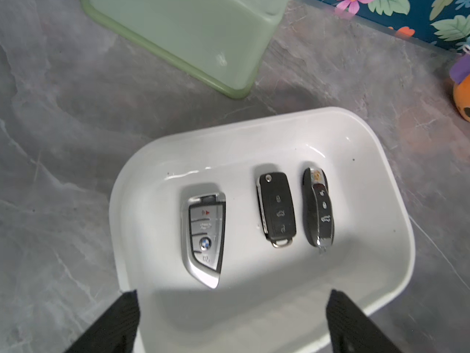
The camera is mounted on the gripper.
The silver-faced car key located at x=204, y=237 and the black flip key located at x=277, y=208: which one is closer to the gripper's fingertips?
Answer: The silver-faced car key
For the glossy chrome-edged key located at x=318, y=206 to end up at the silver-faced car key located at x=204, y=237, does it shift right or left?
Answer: Left
